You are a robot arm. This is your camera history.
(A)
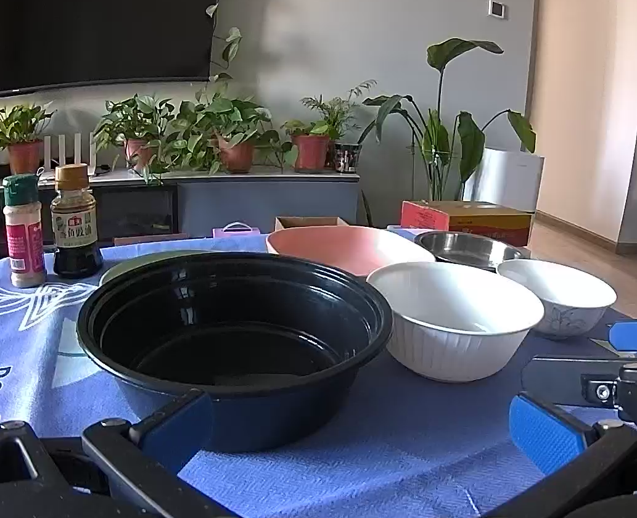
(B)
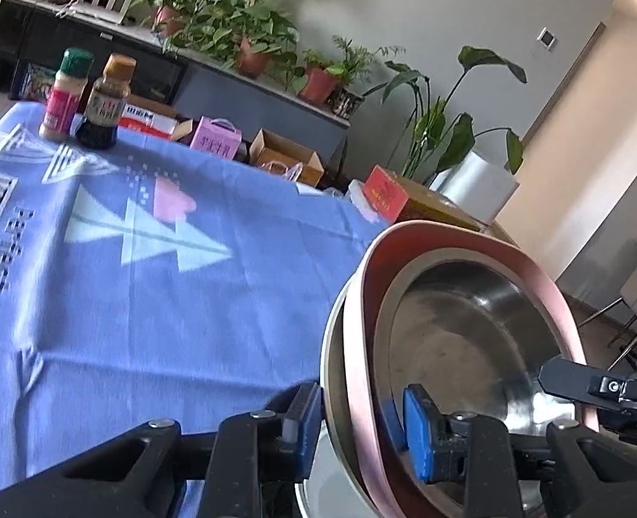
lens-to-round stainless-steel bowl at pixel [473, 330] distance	19 cm
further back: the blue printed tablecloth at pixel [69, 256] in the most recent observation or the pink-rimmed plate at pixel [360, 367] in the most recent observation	the blue printed tablecloth
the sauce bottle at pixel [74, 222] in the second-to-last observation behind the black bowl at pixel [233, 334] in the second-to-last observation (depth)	8 cm
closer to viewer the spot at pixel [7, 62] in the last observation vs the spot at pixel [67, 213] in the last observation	the spot at pixel [67, 213] in the last observation
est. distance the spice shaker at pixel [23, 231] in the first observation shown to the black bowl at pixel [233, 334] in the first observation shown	20 cm
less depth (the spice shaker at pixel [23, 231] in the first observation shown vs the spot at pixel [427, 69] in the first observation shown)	the spice shaker at pixel [23, 231] in the first observation shown
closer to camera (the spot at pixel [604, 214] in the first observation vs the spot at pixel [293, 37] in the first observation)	the spot at pixel [293, 37] in the first observation
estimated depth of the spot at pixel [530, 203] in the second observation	293 cm
